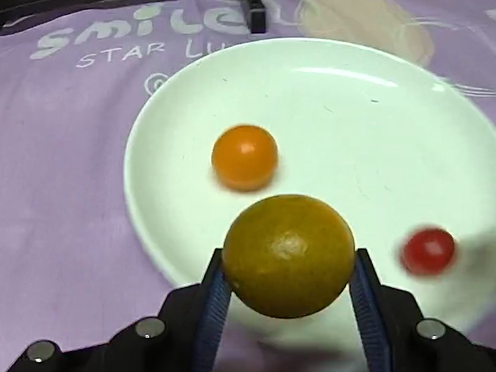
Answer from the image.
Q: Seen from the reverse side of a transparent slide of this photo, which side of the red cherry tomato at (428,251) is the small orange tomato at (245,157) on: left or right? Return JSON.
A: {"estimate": "right"}
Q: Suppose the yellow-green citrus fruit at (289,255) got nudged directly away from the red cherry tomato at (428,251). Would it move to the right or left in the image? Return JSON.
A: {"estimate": "left"}
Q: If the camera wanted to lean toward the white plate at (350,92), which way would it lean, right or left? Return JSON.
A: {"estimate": "right"}
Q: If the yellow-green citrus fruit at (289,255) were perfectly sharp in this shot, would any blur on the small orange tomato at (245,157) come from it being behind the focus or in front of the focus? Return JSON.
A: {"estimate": "behind the focus"}
